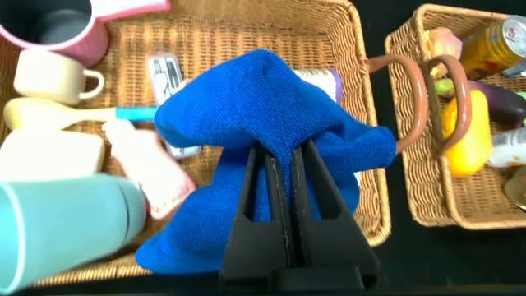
I'm curious how wide the cream cup @ (x=49, y=78) is. Reply in plain English.

Roughly 45 millimeters.

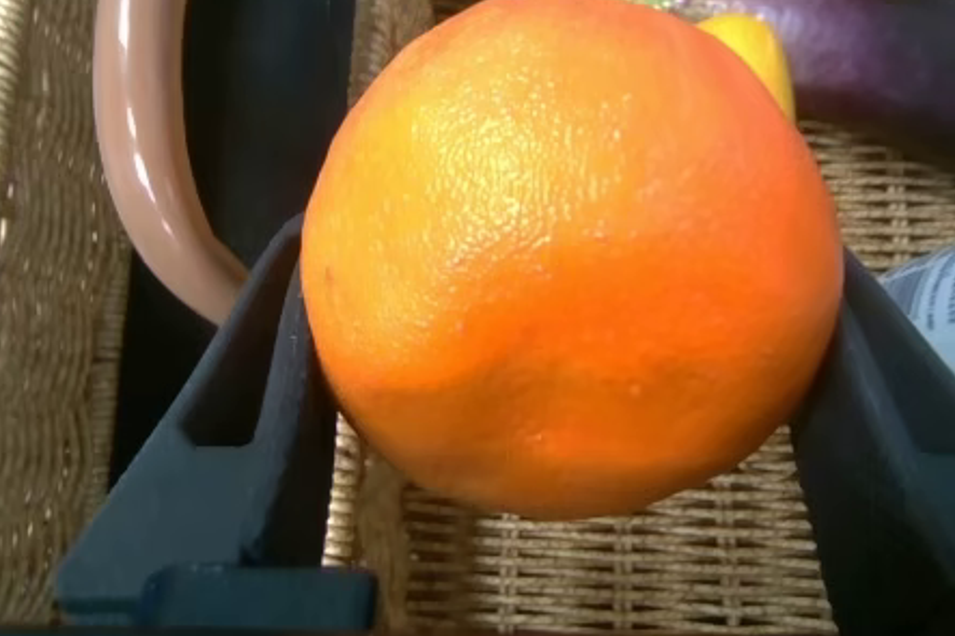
I'm curious how wide the round orange @ (x=570, y=255) is. Reply in plain English.

Roughly 67 millimeters.

